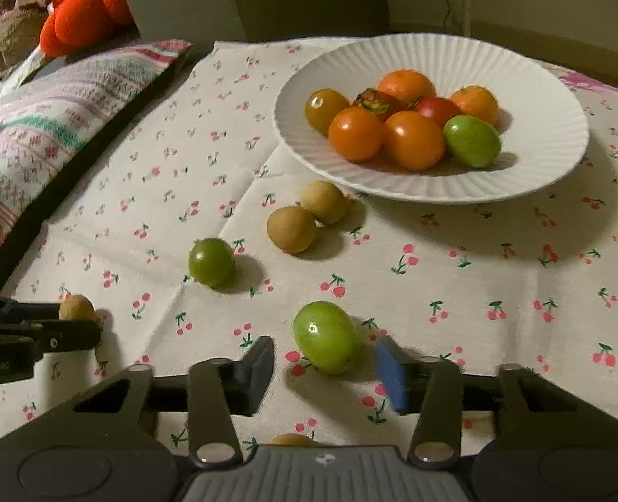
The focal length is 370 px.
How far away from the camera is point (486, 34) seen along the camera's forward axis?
3.145 ft

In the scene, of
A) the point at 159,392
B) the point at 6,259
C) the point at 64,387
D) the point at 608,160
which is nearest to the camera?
the point at 159,392

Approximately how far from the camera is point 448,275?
7.09 inches

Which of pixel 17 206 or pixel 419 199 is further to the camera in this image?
pixel 17 206

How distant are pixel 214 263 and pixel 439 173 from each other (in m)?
0.133

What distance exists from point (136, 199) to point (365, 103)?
190mm

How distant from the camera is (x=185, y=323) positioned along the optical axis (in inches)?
7.69

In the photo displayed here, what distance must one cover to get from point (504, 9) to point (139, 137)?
1152 millimetres

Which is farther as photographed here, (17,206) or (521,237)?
(17,206)

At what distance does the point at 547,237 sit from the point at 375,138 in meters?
0.116

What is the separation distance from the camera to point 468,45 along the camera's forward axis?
0.838 ft

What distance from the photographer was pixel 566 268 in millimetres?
169

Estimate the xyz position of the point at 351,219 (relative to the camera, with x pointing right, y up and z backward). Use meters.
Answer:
(0.025, 0.018, -0.216)

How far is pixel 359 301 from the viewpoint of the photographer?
183mm

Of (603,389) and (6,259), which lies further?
(6,259)

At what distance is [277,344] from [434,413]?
119mm

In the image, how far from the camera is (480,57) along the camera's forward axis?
250 mm

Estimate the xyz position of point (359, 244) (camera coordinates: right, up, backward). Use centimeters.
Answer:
(2.8, 0.4, -20.5)

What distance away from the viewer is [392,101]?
0.686ft

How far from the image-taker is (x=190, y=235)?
0.235m

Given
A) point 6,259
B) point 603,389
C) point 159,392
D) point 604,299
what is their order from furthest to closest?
point 6,259, point 604,299, point 603,389, point 159,392

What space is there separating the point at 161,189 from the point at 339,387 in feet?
0.677

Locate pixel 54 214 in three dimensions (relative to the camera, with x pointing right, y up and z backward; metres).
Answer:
(-0.247, 0.036, -0.296)
